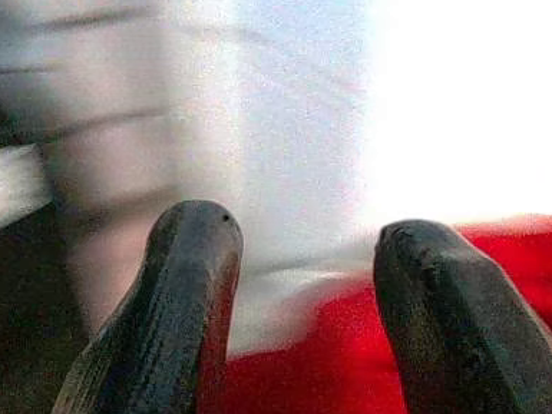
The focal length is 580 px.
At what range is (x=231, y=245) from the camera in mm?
89

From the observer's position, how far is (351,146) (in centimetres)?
25.0

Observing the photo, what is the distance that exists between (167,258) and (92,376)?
19mm

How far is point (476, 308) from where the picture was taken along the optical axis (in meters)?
0.069

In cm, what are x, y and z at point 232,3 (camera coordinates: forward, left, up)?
(26.4, 2.1, 9.5)

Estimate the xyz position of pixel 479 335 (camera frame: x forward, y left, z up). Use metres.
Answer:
(0.066, -0.022, -0.014)

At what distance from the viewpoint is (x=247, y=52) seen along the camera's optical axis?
27.3cm

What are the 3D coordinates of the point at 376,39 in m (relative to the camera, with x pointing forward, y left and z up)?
(0.212, -0.036, 0.062)

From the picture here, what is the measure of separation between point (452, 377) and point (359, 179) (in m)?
0.192

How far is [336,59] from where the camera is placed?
0.761ft

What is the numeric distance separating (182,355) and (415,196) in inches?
8.66

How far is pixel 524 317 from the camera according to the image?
0.068 m

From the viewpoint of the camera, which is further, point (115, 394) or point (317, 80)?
point (317, 80)

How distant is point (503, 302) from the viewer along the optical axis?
70mm

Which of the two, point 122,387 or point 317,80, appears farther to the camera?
point 317,80

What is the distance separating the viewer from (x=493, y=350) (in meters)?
0.064

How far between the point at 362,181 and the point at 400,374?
16.8 cm

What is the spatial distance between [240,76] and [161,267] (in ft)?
0.741

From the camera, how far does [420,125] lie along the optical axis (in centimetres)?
24.3
